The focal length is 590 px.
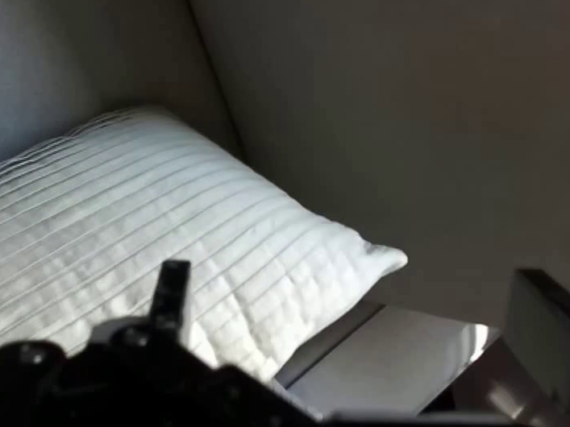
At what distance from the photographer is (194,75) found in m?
0.555

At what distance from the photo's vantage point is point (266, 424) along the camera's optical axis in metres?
0.085

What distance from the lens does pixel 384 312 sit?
0.694 metres

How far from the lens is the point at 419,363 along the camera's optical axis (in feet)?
2.563

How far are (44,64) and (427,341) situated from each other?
0.563m

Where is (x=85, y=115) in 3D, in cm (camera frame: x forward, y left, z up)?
(49.8, 17.3, 8.5)

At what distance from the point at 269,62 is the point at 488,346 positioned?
24.09 inches

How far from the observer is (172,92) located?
1.795 feet

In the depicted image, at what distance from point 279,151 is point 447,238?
0.528ft

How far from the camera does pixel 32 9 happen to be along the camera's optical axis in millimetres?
445

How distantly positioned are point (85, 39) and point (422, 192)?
0.298 metres

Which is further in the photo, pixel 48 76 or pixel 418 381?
pixel 418 381

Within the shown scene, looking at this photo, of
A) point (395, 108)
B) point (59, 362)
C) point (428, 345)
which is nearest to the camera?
point (59, 362)

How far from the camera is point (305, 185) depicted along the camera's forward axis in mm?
541

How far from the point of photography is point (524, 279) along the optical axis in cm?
15.8

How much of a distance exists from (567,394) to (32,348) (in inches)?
4.49

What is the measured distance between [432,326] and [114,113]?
0.486m

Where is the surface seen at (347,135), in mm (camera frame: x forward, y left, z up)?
(463, -47, 59)

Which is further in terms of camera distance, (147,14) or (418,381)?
(418,381)

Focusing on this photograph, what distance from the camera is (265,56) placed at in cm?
45.6

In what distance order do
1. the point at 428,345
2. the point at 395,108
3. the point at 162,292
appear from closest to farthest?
the point at 162,292
the point at 395,108
the point at 428,345

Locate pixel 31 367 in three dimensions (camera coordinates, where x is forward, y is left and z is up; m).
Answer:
(0.099, 0.044, -0.027)
